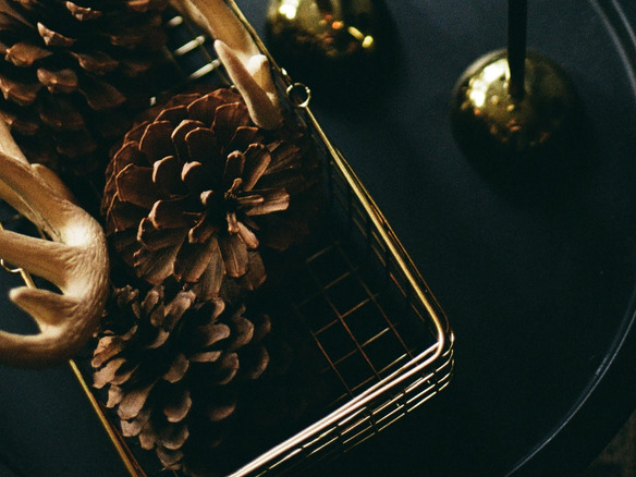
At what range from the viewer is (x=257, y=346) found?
378 mm

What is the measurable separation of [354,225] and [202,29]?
174 mm

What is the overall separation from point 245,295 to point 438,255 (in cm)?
17

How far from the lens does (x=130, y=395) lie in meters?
0.36

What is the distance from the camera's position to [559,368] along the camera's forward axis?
0.46 m

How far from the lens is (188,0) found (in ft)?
1.30

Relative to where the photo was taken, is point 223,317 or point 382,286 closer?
point 223,317

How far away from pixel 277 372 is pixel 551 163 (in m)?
0.24

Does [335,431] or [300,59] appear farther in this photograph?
[300,59]

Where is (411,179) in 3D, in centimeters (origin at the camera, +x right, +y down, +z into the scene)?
(7, -4, 50)

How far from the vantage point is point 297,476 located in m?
0.45

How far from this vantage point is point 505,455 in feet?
1.49

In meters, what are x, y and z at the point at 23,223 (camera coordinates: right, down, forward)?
(-0.22, -0.01, 0.48)

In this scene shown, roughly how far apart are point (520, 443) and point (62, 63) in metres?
0.39

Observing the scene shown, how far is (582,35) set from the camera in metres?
0.50

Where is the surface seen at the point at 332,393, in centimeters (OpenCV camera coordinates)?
(1, 11, 45)

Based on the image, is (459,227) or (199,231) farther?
(459,227)

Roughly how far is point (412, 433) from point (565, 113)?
24 cm

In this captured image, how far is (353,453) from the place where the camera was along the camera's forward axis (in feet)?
1.48

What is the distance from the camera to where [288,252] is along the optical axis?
0.39 metres

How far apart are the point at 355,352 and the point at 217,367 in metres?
0.12
